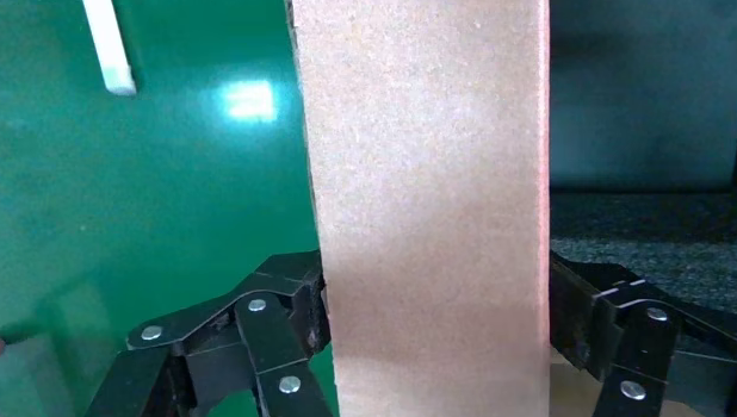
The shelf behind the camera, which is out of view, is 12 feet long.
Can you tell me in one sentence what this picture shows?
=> A black robotic gripper is holding a plain brown cardboard-like object above a shiny green surface.
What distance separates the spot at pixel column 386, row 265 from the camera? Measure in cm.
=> Approximately 13.2 cm
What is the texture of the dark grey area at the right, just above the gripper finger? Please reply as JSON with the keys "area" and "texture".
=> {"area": "dark grey area at the right", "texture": "speckled"}
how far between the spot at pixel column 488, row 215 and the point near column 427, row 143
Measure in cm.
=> Approximately 2.3 cm
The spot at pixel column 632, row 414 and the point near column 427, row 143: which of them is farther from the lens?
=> The point near column 427, row 143
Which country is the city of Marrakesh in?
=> Marrakesh is in Morocco.
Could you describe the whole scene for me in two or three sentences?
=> A black two-sided gripper with silver pins at its joints is closed around a tall, plain brown object that looks like cardboard. To the left is a glossy green surface with a bright reflection and a pale, narrow strip near the top. The right side is darker, with a smooth dark area above a speckled grey one.
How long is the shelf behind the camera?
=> The shelf behind the camera is 12 feet long.
